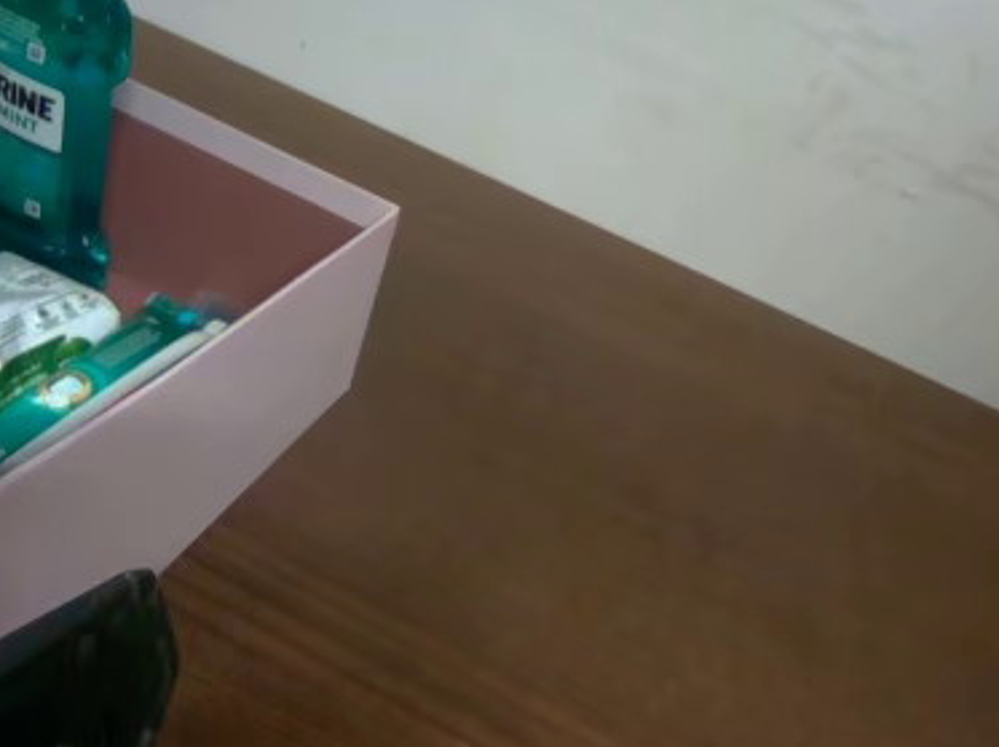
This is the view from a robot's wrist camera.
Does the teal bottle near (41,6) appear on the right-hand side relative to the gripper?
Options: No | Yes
No
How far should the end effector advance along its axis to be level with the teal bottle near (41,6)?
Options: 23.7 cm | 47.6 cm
23.7 cm
